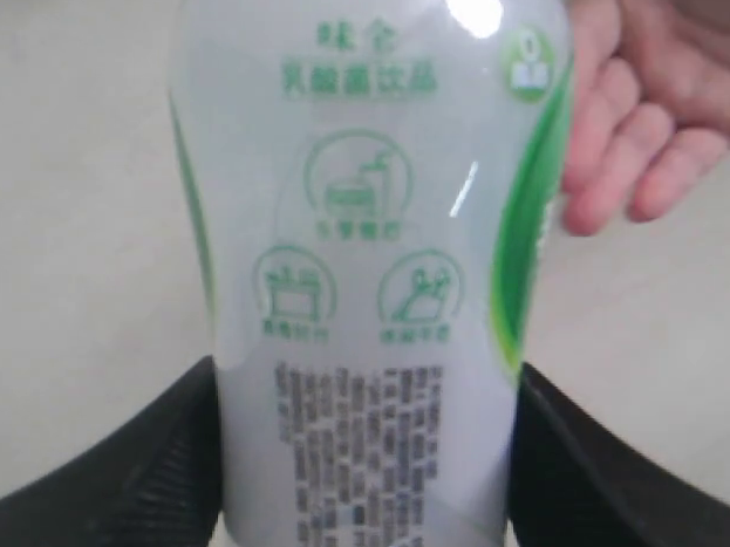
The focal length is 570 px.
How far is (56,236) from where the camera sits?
293mm

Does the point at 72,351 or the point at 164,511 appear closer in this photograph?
the point at 164,511

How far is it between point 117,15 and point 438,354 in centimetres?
27.7

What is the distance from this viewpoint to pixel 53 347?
300 millimetres

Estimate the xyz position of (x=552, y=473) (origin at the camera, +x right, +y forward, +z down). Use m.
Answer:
(0.029, 0.090, 0.031)

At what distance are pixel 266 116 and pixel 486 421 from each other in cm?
5.5

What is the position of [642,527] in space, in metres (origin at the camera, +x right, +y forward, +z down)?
(0.031, 0.066, 0.028)

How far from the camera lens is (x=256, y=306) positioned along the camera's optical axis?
0.076m

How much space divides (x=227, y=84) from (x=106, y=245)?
0.837 feet

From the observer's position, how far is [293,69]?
0.209 feet

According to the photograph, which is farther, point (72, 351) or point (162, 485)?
point (72, 351)

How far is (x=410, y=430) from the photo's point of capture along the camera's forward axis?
0.265 feet

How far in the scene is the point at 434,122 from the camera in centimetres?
6.6

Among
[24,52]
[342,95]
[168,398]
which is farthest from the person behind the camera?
[24,52]

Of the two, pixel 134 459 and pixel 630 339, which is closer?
pixel 134 459

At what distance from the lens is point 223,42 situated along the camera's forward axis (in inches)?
2.60

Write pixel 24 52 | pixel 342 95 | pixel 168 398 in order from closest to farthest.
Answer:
pixel 342 95, pixel 168 398, pixel 24 52

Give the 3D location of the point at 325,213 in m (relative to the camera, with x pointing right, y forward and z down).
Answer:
(-0.005, 0.069, -0.007)

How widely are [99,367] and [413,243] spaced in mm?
277

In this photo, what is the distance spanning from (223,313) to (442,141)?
0.038 m

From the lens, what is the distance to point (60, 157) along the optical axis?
0.944 feet

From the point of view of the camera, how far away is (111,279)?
0.297 meters
